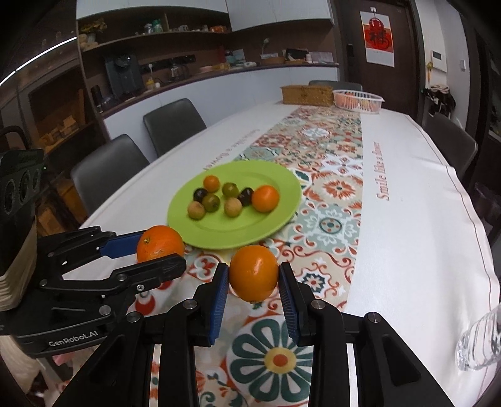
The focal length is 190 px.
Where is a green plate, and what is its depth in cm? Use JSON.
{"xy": [216, 231], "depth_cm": 26.6}
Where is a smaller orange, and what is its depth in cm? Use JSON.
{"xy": [265, 197], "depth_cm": 26.4}
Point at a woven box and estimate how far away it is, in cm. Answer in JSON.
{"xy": [293, 94], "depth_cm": 82.1}
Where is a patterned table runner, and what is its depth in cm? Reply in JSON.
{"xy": [254, 363], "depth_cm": 14.1}
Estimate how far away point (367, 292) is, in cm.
17.2
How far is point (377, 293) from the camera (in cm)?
16.8
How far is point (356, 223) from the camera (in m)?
0.246
